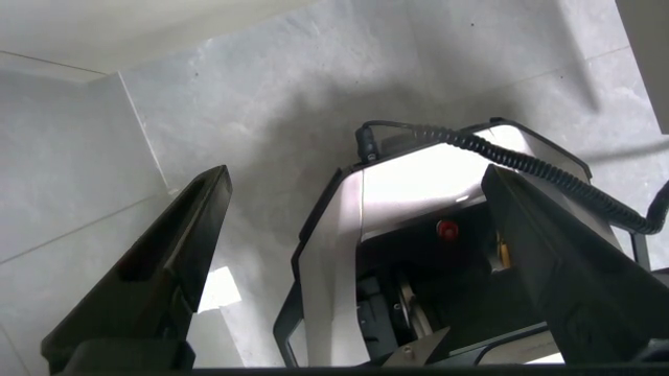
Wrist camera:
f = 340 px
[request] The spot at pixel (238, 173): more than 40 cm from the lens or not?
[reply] yep
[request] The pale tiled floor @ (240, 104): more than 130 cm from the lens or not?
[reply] nope
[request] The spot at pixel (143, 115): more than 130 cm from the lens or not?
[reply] nope
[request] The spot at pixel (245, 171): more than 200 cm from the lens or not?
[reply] nope
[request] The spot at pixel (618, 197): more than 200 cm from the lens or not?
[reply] nope
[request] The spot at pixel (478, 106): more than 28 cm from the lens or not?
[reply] yep
